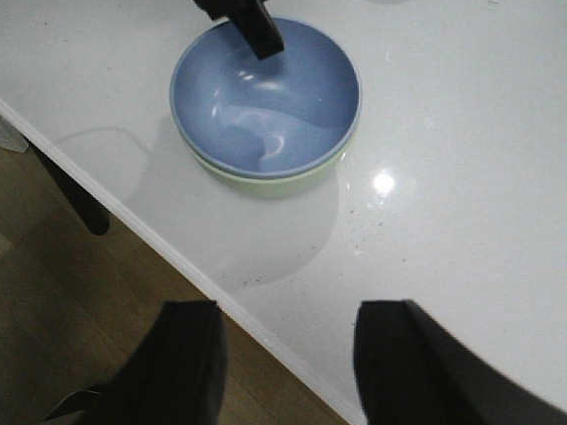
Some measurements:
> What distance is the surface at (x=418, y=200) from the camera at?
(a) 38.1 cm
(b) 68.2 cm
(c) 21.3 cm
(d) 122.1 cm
(a) 38.1 cm
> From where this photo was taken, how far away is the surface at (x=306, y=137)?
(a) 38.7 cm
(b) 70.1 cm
(a) 38.7 cm
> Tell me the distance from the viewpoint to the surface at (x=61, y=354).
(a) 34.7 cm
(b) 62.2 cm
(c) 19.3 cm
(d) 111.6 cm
(d) 111.6 cm
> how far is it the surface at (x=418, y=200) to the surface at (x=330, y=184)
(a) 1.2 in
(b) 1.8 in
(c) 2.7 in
(c) 2.7 in
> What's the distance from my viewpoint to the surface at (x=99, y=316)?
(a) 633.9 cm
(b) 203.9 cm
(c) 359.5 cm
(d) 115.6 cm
(d) 115.6 cm
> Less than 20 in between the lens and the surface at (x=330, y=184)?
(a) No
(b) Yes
(b) Yes
